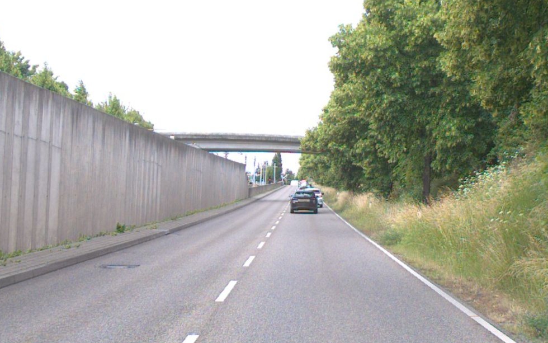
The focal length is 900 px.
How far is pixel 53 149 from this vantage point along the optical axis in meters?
20.6

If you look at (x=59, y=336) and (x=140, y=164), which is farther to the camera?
(x=140, y=164)

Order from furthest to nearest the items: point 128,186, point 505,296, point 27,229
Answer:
point 128,186
point 27,229
point 505,296

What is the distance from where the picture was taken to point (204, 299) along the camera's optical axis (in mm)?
12963

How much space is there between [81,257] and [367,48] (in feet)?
52.7

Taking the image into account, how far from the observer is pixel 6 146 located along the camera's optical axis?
57.0ft

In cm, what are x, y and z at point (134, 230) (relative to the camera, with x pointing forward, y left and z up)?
(2939, 448, -181)

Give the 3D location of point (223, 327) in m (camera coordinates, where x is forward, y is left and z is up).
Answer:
(10.34, 0.57, -1.69)

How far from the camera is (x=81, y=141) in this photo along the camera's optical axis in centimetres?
2303

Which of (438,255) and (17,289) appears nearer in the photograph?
(17,289)

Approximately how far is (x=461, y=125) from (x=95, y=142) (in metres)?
13.2

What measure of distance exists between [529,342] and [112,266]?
11.3 m

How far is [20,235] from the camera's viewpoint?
18298 mm

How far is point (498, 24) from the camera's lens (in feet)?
44.0

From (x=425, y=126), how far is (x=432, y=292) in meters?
21.1

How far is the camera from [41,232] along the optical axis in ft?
64.7

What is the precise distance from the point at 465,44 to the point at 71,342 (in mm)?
7625

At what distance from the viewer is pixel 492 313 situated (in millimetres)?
11626

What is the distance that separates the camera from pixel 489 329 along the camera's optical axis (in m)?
10.4

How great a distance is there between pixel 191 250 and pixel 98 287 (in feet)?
29.2

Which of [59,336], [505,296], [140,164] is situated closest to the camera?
[59,336]

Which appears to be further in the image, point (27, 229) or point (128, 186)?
point (128, 186)

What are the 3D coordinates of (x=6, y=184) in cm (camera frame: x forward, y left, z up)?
(1743, 505, -24)
